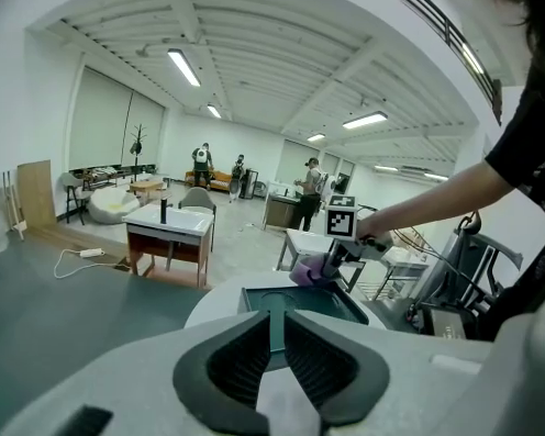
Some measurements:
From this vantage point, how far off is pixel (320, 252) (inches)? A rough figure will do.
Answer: 47 in.
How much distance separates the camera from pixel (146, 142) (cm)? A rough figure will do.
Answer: 403 cm.
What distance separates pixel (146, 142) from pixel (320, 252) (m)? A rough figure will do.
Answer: 5.53 m.
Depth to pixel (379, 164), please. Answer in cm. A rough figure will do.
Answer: 444 cm.
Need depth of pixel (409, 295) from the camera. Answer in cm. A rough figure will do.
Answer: 170 cm.
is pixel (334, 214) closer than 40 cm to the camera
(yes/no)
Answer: Yes.
